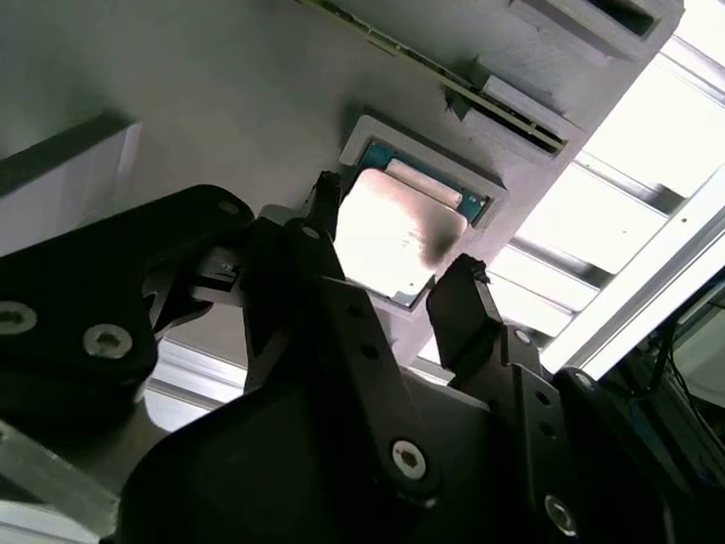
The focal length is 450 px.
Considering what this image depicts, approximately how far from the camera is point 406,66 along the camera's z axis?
0.145 metres

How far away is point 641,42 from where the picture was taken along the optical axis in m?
0.117

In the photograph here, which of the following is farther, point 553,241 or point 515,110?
point 553,241

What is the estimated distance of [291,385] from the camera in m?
0.074

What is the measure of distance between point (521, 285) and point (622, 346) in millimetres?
62

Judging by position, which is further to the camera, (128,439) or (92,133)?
(92,133)

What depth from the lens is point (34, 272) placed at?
2.62 inches

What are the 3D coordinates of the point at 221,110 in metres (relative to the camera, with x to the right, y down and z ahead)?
(-0.048, -0.055, 0.155)

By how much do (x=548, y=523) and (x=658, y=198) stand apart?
0.515 feet

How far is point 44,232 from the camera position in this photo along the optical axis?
130 millimetres

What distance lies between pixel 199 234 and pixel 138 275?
0.019 m

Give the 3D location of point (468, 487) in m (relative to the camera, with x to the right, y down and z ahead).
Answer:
(0.017, 0.034, 0.070)

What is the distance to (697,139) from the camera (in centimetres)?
16.1

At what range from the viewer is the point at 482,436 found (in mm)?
83

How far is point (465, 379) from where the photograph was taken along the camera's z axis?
0.117 meters

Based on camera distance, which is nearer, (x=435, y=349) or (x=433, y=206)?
(x=433, y=206)

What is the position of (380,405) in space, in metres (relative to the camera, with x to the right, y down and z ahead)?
(0.003, 0.020, 0.068)

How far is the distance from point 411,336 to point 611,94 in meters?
0.121

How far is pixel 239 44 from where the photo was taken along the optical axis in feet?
0.471

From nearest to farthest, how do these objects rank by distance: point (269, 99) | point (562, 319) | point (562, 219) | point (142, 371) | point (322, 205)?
point (142, 371) → point (322, 205) → point (269, 99) → point (562, 219) → point (562, 319)

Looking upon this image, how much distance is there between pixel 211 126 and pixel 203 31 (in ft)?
0.099

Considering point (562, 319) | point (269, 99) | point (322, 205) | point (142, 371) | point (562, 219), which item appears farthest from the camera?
point (562, 319)

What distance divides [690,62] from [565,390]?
122 millimetres
